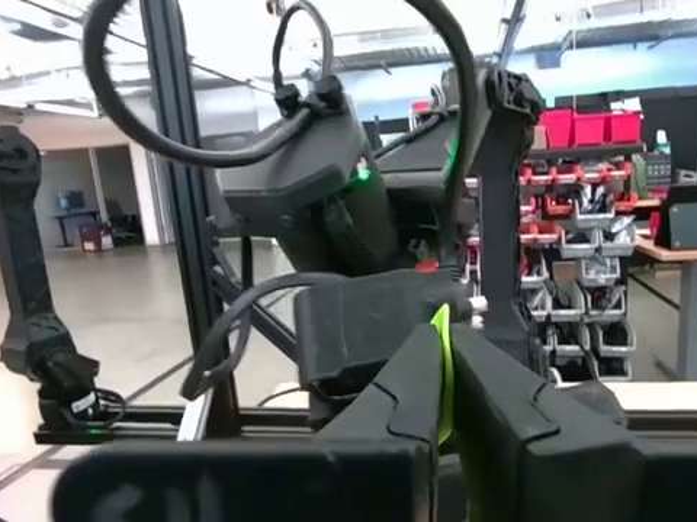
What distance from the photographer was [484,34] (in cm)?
403.5

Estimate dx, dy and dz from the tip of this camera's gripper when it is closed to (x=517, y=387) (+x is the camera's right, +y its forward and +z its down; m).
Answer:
(0.005, -0.038, 0.001)

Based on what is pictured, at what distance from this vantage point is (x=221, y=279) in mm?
558

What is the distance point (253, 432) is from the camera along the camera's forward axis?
60.7 cm

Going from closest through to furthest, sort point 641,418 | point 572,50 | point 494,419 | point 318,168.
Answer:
point 494,419
point 318,168
point 641,418
point 572,50

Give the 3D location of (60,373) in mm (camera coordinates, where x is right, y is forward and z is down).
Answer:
(-373, 645, 147)

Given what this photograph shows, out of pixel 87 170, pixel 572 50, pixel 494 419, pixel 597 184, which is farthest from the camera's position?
pixel 87 170

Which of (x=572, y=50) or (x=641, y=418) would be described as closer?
(x=641, y=418)

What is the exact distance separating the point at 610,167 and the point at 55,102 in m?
5.059

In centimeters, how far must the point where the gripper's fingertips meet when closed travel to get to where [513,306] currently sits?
41.3

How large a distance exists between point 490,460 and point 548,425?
15 mm

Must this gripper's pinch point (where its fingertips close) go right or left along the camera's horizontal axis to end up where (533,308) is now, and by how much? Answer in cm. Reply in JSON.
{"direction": "right", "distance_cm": 78.0}

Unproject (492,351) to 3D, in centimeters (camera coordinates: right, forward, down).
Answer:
(2.7, 8.5, 1.7)

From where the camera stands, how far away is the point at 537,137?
183.9 centimetres

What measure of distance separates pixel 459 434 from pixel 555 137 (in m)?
2.002

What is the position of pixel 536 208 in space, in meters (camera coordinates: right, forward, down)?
(0.802, 1.927, -0.226)

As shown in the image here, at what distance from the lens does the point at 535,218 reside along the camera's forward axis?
192.8cm

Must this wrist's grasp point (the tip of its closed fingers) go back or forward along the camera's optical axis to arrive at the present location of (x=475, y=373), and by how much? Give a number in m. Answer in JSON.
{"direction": "back", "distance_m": 0.030}

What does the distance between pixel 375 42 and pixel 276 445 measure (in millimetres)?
4830

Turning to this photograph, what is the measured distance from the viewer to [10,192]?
65.6 centimetres

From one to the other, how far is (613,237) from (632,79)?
2.974 metres

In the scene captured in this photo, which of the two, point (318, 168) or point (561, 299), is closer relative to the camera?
point (318, 168)

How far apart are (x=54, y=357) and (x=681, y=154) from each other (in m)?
4.332

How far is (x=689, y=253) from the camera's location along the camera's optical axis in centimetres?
168.5

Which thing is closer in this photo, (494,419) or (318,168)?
(494,419)

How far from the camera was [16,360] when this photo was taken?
25.07 inches

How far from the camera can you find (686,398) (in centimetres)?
55.3
